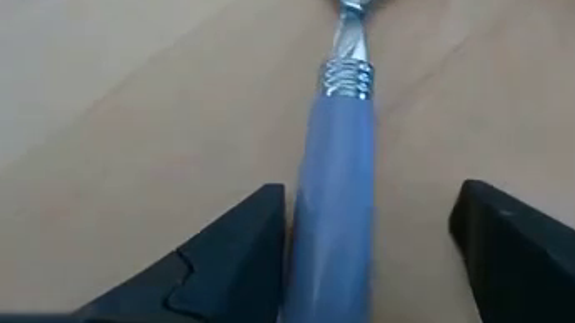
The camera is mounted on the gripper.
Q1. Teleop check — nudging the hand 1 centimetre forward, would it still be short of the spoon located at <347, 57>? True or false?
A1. True

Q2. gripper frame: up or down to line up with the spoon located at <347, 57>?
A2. Up

